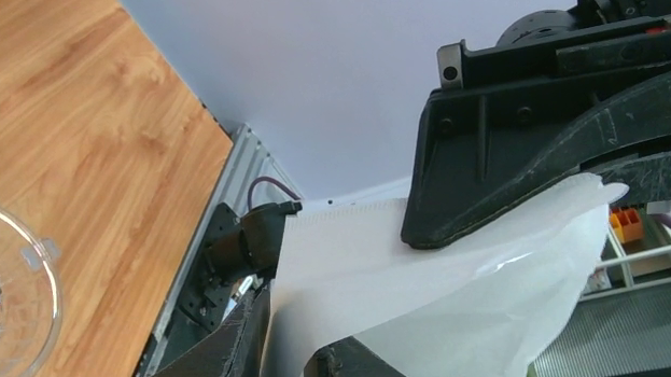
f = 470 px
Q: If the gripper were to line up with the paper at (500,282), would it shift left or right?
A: Right
